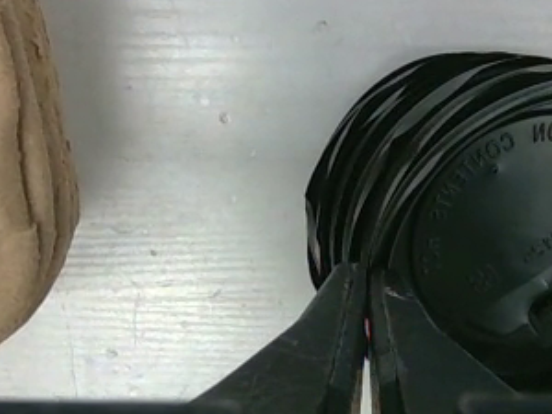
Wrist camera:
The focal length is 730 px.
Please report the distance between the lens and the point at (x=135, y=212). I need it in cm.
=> 22.3 centimetres.
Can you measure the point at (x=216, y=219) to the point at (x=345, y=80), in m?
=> 0.057 metres.
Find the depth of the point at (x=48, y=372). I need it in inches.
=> 9.3 inches.
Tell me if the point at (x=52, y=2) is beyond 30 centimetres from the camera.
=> No.
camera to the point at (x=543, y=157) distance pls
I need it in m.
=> 0.146 metres.
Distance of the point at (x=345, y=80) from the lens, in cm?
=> 21.5 centimetres.
